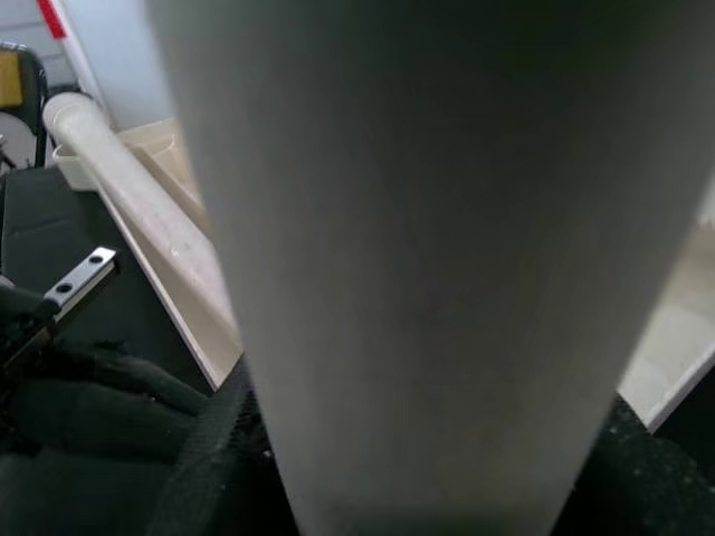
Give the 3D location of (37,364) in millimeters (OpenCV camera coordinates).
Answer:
(-115, 35, 161)

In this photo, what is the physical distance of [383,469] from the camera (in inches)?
2.36

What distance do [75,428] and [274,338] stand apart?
134 mm

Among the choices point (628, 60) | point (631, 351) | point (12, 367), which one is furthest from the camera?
point (12, 367)

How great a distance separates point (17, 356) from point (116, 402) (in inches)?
1.48

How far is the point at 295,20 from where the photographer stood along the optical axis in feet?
0.12

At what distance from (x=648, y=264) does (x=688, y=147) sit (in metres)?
0.01

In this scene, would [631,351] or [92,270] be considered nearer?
[631,351]

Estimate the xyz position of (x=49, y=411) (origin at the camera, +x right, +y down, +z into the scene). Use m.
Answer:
(-0.105, 0.049, 0.152)

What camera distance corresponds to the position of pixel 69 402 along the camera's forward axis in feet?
0.50

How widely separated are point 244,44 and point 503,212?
0.03m

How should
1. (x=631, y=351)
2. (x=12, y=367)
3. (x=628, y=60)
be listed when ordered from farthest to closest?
(x=12, y=367) → (x=631, y=351) → (x=628, y=60)

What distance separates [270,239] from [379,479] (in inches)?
1.43

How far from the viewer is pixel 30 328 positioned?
16.2cm

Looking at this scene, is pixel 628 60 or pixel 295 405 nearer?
pixel 628 60

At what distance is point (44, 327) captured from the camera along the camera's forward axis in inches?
6.54

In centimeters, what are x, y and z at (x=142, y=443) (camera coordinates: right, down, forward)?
(-7.3, 6.0, 15.3)

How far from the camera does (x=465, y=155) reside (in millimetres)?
39

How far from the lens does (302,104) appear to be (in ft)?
0.13

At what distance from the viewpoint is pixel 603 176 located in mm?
40

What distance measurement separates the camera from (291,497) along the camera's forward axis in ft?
0.21

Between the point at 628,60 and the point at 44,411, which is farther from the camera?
the point at 44,411

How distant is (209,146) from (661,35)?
40 mm
